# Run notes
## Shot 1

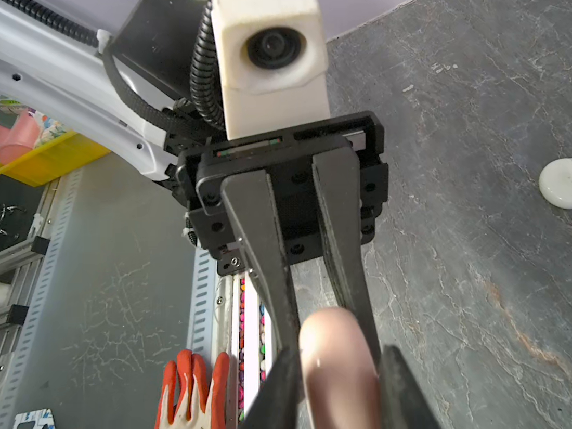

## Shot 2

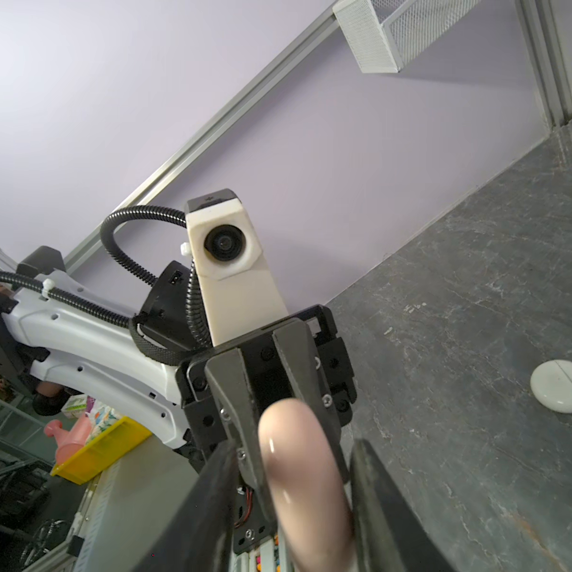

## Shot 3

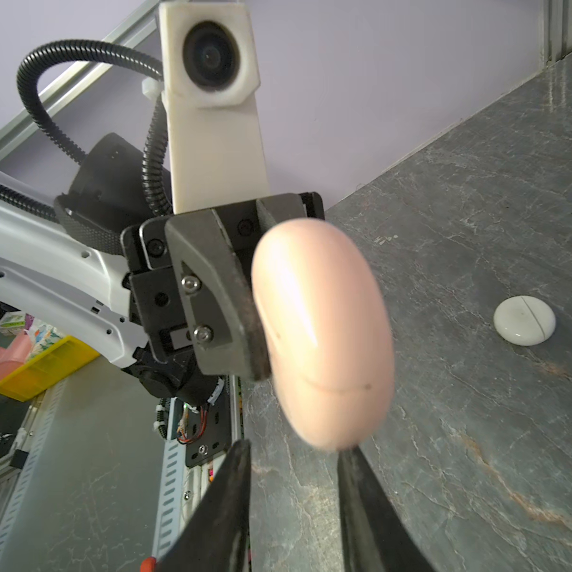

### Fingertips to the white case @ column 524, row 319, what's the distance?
31.5 cm.

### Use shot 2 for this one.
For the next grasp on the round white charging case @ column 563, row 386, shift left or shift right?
Right.

